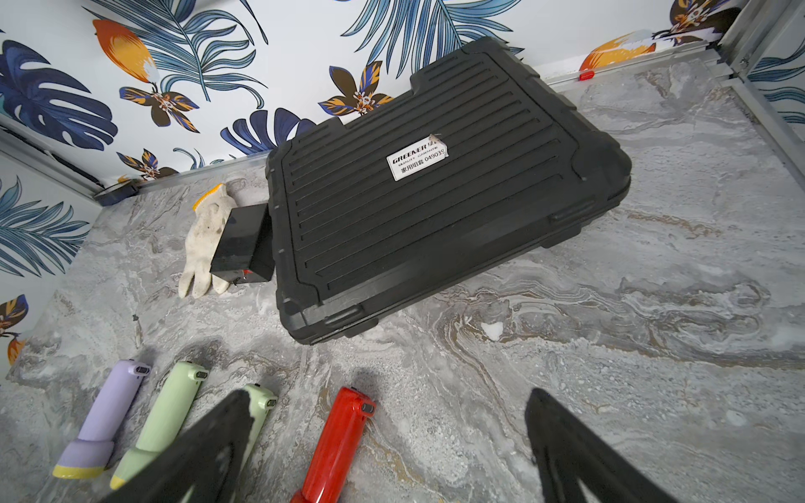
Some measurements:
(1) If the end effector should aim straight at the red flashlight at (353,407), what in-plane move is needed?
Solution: left: 3.6 centimetres, then down: 15.8 centimetres
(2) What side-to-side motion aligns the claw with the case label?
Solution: right: 3.8 centimetres
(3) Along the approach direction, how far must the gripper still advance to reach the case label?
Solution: 26.9 centimetres
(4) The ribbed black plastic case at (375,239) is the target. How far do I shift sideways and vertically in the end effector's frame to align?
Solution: left: 1.7 centimetres, then down: 3.6 centimetres
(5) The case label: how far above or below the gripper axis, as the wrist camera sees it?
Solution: up: 3.4 centimetres
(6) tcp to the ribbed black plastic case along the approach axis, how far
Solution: 19.9 centimetres
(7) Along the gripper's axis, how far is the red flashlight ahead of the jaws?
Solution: 11.1 centimetres
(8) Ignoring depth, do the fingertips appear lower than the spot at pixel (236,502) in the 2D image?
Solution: no
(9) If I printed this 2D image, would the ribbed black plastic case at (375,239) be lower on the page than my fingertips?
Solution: no
